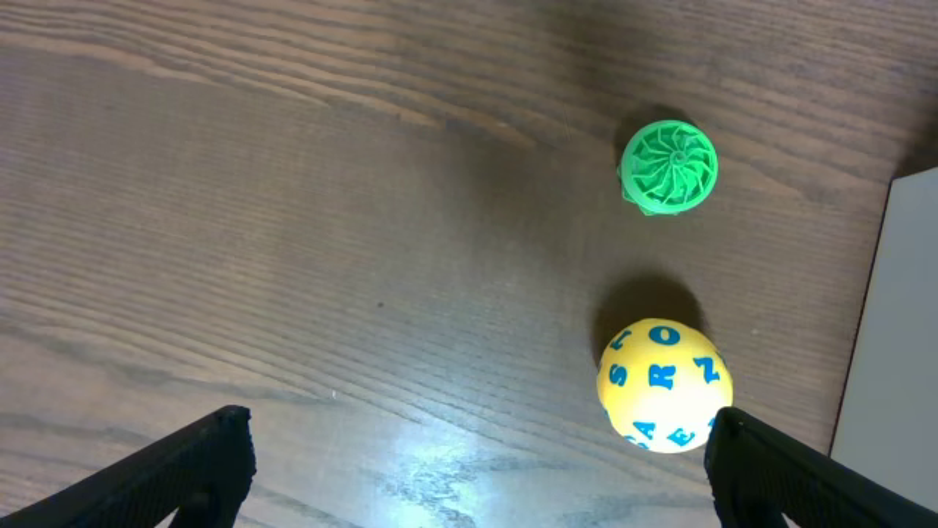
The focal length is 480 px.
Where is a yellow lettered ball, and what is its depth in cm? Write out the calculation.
Location: (663, 382)
Edges: (626, 439), (698, 332)
Size in pixels = √((698 - 626)² + (439 - 332)²) = 129 px
Real size ≈ 6.3 cm
Depth = focal length × real size / size in pixels = 480 × 6.3 / 129 = 23.4 cm
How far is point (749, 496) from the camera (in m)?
0.08
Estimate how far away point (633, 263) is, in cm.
28.4
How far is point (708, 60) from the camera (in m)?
0.29
